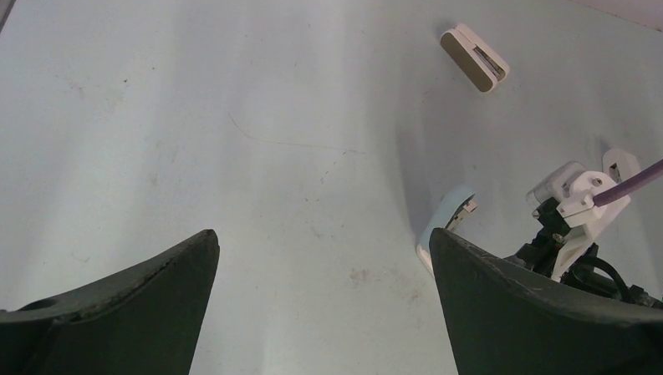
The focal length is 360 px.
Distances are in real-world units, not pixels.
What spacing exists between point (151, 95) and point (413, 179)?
309mm

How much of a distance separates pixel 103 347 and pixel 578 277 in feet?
0.99

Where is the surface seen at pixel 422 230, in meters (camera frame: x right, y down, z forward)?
(0.107, 0.050, 0.421)

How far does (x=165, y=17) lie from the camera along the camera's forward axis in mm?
411

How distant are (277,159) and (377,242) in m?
0.14

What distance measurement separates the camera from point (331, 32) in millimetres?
473

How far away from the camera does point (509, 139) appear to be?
0.50 metres

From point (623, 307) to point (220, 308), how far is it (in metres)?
0.32

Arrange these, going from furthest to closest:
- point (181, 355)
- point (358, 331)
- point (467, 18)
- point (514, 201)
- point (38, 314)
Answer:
point (467, 18)
point (514, 201)
point (358, 331)
point (181, 355)
point (38, 314)

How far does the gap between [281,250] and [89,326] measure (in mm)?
301

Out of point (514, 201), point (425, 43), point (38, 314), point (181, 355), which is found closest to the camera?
point (38, 314)

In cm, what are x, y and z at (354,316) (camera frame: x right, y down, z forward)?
(2.4, 13.3, 36.7)

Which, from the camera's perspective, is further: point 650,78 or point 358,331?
point 650,78

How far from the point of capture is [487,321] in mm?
95

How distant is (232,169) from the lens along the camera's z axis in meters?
0.38

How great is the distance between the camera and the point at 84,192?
1.086 ft

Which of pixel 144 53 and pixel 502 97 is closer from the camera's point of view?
pixel 144 53

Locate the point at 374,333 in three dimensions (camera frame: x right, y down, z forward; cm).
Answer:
(4.5, 15.1, 36.7)

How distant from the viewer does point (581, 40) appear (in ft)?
2.06

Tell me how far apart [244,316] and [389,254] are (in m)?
0.17

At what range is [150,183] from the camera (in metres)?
0.35

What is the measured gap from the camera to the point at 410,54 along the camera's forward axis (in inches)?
19.67

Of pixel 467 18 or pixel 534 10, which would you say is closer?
pixel 467 18
